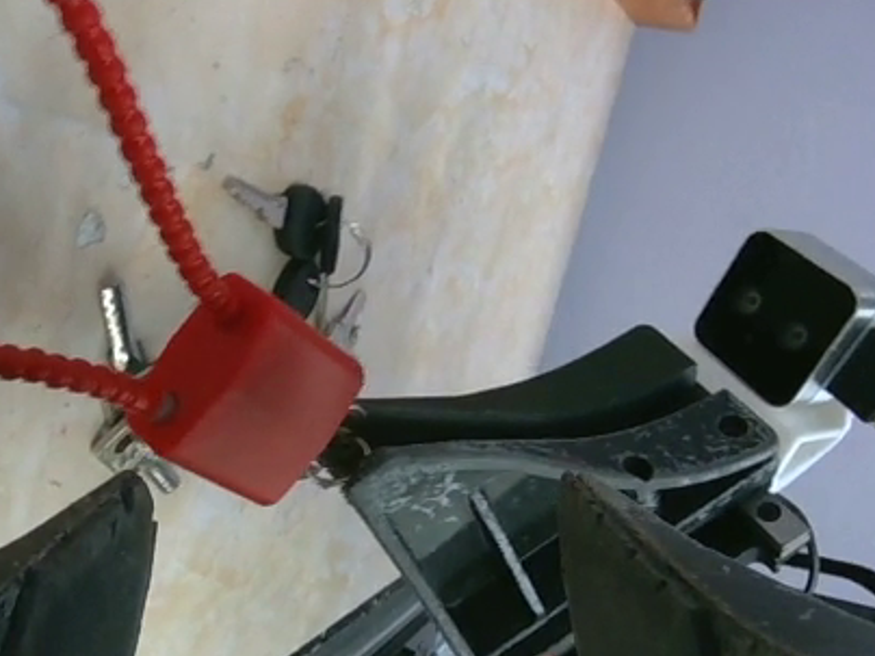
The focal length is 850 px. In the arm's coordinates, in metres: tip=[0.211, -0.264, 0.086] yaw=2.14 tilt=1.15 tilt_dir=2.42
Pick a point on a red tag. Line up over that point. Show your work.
Red tag: pixel (260, 392)
Spot straight below the gripper: (24, 388)
Offset right in the picture ~ -0.003 m
Offset up in the picture ~ 0.018 m
Picture right, in the arm's axes = (cos(yaw), sin(yaw)) = (cos(2.14), sin(2.14)) = (-0.539, 0.842)
Picture up, in the arm's axes = (-sin(yaw), cos(yaw)) = (-0.842, -0.539)
Move = offset right * picture right + offset up * picture up = -0.003 * (-0.539, 0.842) + 0.018 * (-0.842, -0.539) = (-0.014, -0.012) m
Goal = tip + move = (0.211, -0.264) + (-0.014, -0.012) = (0.197, -0.276) m
Distance to move = sqrt((-0.014)**2 + (-0.012)**2) = 0.018 m
Lined up already (within 0.02 m)? 0.018 < 0.02, so yes
